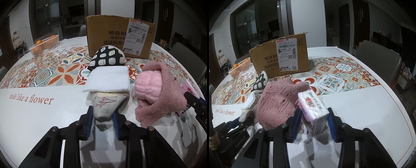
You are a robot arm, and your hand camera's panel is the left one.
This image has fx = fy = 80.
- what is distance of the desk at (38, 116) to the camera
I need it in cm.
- Along the camera's viewing axis, the desk at (38, 116) is 12.0 cm out.
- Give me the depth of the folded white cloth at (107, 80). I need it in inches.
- The folded white cloth at (107, 80) has a depth from the camera of 4.9 in.
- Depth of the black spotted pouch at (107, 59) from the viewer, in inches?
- From the lens, the black spotted pouch at (107, 59) is about 7.0 in away.
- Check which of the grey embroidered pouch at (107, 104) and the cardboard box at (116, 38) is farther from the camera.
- Seen from the camera, of the grey embroidered pouch at (107, 104) and the cardboard box at (116, 38) the further one is the cardboard box.
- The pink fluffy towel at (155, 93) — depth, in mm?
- The z-distance from the camera to the pink fluffy towel at (155, 93) is 97 mm.
